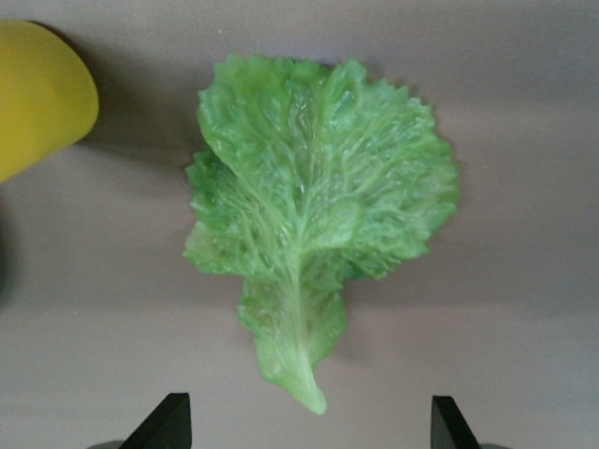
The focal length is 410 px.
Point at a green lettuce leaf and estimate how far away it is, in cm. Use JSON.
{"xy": [323, 175], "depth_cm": 17.1}
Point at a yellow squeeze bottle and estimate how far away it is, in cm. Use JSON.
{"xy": [48, 90], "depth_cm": 14.4}
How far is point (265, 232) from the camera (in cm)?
18.8
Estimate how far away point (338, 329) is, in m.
0.23
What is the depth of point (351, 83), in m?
0.16
